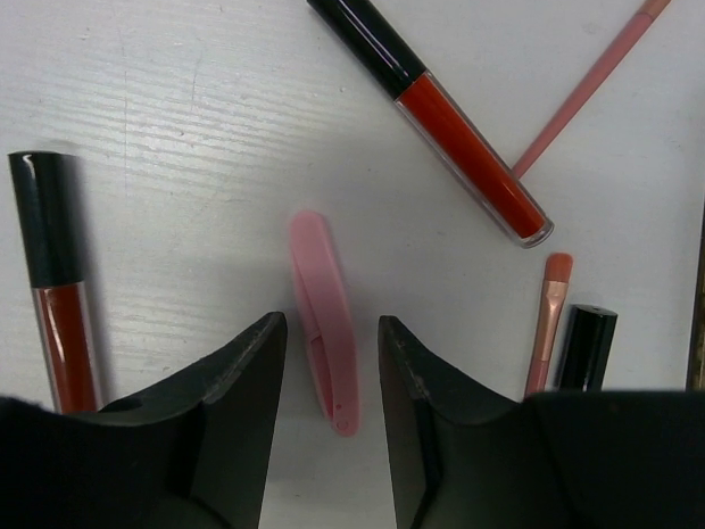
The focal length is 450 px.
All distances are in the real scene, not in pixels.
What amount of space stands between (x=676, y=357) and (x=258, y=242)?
0.164 metres

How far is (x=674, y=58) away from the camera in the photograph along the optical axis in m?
0.149

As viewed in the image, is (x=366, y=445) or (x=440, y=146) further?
(x=366, y=445)

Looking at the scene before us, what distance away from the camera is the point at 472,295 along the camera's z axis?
15.5 centimetres

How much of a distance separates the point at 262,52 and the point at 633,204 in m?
0.135

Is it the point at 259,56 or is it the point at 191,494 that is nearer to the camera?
the point at 191,494

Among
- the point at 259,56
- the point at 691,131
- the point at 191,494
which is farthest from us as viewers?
the point at 691,131

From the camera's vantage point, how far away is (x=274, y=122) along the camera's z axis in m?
0.136

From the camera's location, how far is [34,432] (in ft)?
0.118

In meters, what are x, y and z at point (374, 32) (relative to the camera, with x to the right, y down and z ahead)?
(0.006, -0.065, 0.126)

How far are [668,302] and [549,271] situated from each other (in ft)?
0.168

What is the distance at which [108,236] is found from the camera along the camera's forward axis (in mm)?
136

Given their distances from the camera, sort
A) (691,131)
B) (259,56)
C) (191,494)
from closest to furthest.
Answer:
(191,494)
(259,56)
(691,131)

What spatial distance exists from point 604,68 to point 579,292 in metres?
0.076

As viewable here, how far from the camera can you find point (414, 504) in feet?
0.242

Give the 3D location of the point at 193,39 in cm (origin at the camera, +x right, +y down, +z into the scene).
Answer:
(-4.6, -6.5, 12.9)

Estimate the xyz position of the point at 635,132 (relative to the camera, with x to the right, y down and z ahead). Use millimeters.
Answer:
(97, -45, 152)

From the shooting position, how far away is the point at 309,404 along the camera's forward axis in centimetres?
15.5

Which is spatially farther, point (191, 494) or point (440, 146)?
point (440, 146)

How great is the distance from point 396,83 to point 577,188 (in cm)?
7.3

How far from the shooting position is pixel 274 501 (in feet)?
0.526

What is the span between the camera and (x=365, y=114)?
0.139 metres

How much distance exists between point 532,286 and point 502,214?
0.102 feet
